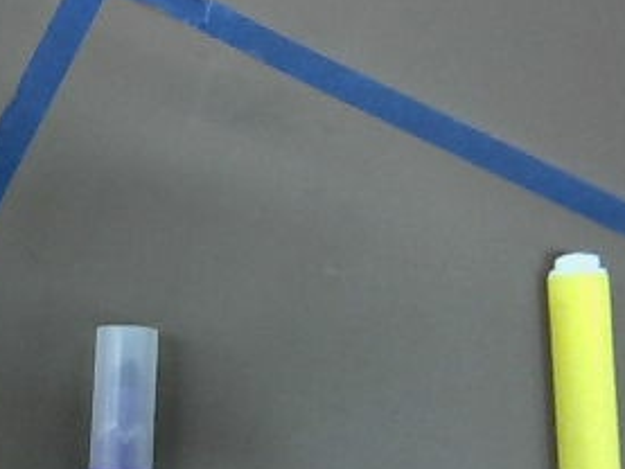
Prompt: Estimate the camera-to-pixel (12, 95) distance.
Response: 27.0cm

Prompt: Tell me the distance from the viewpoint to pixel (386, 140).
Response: 29.6cm

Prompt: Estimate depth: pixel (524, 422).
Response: 29.8cm

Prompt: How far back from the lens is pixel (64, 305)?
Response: 26.8cm

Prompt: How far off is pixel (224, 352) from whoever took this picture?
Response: 27.9cm

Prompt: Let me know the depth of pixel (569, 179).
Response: 30.8cm

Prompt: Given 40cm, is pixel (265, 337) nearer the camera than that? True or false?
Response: true

